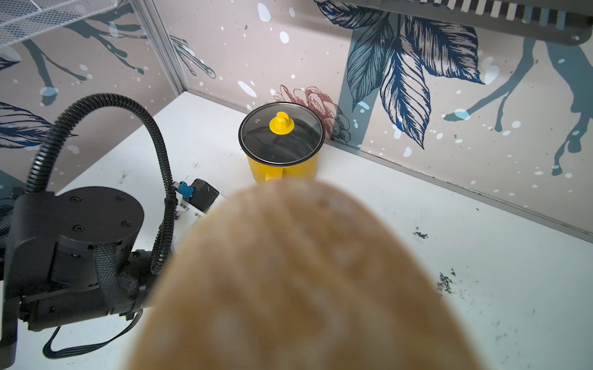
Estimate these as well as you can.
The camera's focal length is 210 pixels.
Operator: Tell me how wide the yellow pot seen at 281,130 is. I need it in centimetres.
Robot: It's about 16.4 centimetres across.
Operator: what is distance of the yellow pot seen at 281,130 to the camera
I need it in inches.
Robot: Looks like 15.8 inches.
